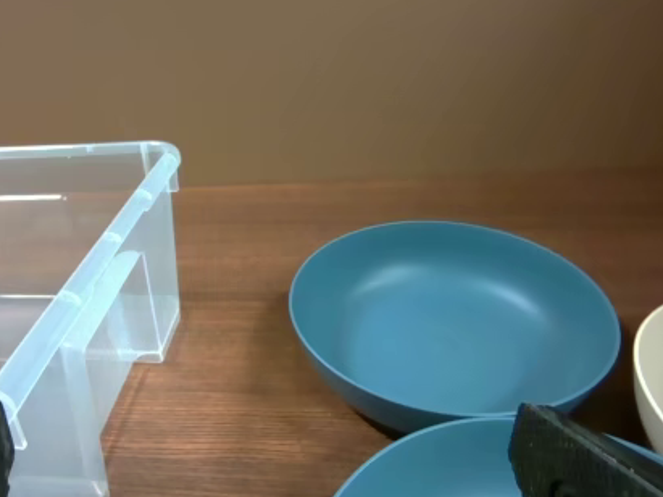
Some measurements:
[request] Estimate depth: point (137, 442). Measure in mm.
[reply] 304
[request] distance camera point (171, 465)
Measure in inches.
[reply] 11.5
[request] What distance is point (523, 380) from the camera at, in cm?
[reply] 35.0
